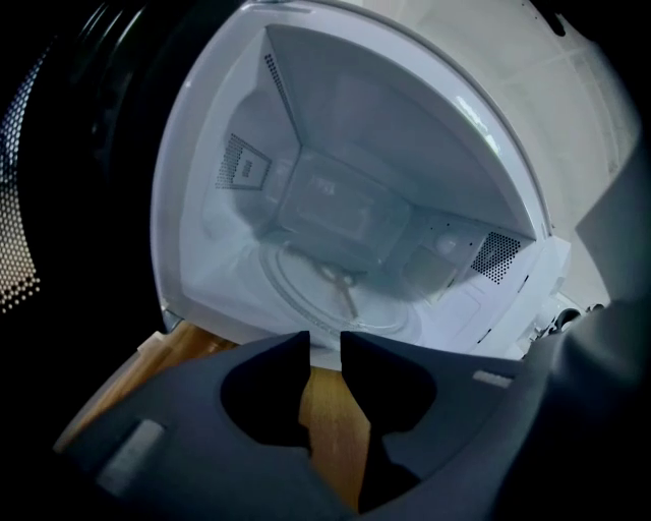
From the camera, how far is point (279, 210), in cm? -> Roughly 30.7 centimetres.
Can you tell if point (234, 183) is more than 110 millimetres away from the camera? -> Yes.
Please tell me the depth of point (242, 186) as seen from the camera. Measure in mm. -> Roughly 174 millimetres.
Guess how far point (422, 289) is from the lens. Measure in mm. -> Roughly 216 millimetres.
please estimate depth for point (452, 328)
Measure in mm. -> Roughly 155 millimetres.
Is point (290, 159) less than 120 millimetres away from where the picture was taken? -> No.
